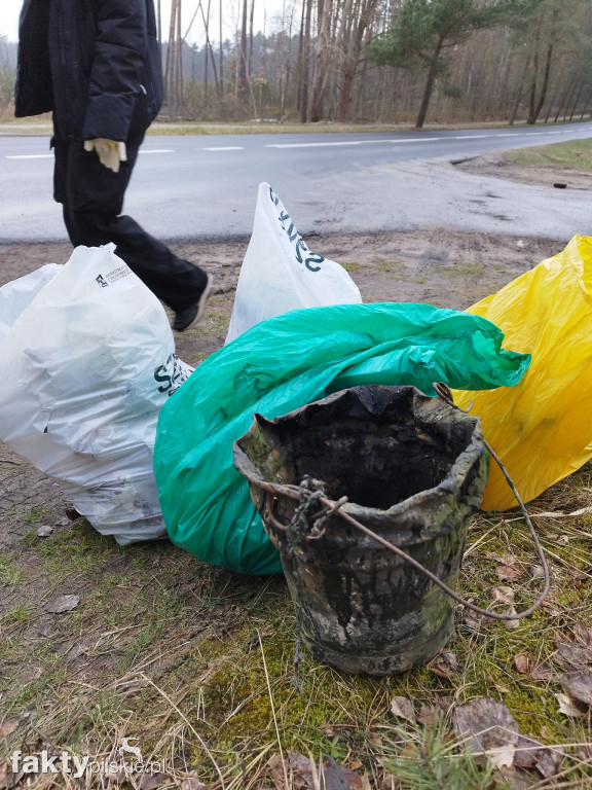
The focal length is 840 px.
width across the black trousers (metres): 0.36
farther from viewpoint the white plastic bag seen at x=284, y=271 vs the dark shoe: dark shoe
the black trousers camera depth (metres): 2.42
